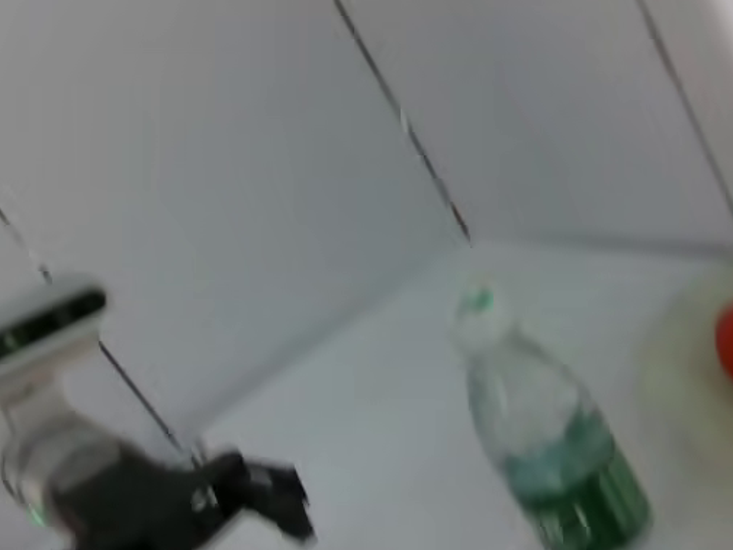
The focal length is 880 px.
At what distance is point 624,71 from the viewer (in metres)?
0.650

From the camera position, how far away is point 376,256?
1004 mm

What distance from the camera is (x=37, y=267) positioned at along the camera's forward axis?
87.7 cm

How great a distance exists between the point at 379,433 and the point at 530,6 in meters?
0.368

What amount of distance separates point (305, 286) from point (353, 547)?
41.6 centimetres

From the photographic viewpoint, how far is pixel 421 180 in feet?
3.295

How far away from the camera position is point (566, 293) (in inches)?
30.96

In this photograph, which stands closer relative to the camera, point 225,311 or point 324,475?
point 324,475

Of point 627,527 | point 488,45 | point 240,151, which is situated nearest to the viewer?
point 627,527

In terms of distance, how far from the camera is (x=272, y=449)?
816 mm

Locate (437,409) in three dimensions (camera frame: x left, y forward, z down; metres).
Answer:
(-0.058, 0.718, 0.110)

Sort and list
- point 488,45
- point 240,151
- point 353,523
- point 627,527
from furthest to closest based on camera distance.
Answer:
point 240,151
point 488,45
point 353,523
point 627,527

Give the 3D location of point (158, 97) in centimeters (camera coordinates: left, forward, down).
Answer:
(20.6, 88.8, -17.7)

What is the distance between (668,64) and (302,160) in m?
0.443

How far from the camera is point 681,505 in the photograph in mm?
482

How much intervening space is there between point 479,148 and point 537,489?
1.707ft

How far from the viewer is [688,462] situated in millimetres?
510

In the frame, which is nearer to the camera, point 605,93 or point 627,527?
point 627,527

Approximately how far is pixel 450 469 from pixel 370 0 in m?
0.482

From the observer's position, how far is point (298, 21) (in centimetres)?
92.4

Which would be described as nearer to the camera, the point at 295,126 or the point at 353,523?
the point at 353,523

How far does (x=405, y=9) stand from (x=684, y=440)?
0.494 meters

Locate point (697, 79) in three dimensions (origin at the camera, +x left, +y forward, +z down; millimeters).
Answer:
(-229, 599, -136)
